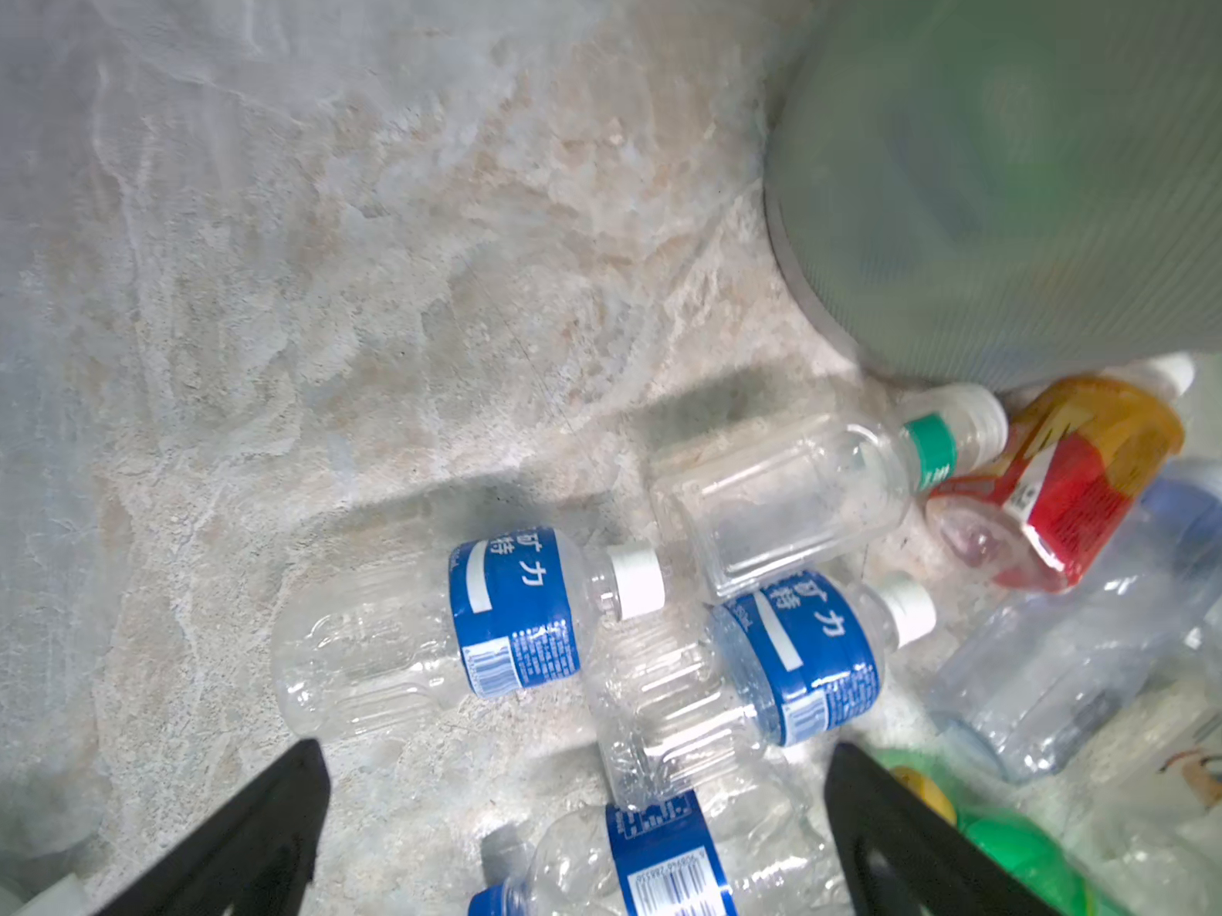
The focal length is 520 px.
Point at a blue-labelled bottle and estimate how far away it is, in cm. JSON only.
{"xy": [738, 679], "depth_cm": 24.4}
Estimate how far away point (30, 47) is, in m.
0.273
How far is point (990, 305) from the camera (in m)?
0.212
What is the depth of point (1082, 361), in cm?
21.3
